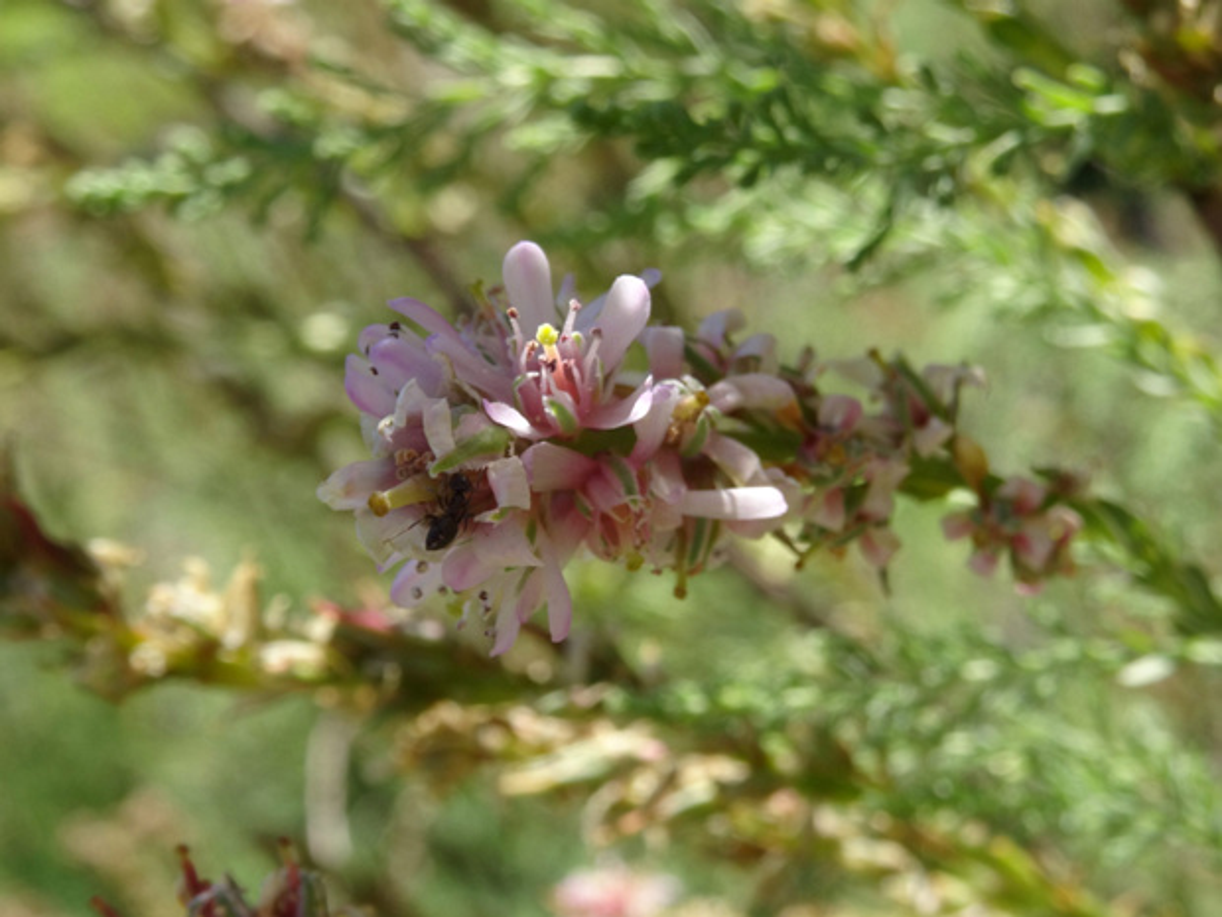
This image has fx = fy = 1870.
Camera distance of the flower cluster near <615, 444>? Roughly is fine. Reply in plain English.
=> The camera sees the flower cluster near <615, 444> at a depth of 9 centimetres.
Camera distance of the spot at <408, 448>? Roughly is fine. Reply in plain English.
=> The camera sees the spot at <408, 448> at a depth of 9 centimetres.
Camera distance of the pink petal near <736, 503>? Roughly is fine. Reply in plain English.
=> The camera sees the pink petal near <736, 503> at a depth of 9 centimetres.
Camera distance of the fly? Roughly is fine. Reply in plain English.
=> The camera sees the fly at a depth of 9 centimetres.
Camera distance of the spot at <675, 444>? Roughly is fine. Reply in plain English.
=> The camera sees the spot at <675, 444> at a depth of 9 centimetres.
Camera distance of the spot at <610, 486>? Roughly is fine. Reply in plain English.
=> The camera sees the spot at <610, 486> at a depth of 9 centimetres.
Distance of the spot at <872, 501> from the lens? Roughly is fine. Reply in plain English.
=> The range from the camera to the spot at <872, 501> is 9 centimetres.
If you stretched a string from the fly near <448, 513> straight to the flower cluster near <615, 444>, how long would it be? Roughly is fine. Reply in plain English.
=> The distance of the fly near <448, 513> from the flower cluster near <615, 444> is about 1 centimetre.
